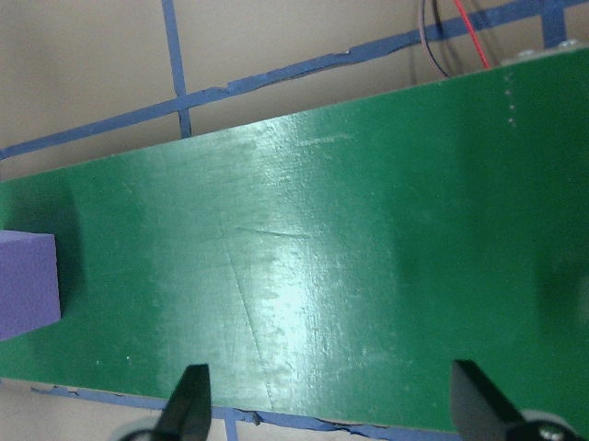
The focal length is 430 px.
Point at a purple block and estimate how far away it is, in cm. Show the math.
Pixel: (29, 294)
Edges: (30, 233), (30, 330)
Span in the image = 330 - 233 = 97 px
True span: about 6.3 cm
Distance from the camera = focal length * true span / span in the image = 430 * 6.3 / 97 = 27.9 cm
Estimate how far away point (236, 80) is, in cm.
29.1
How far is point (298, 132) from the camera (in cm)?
20.1
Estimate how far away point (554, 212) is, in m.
0.161
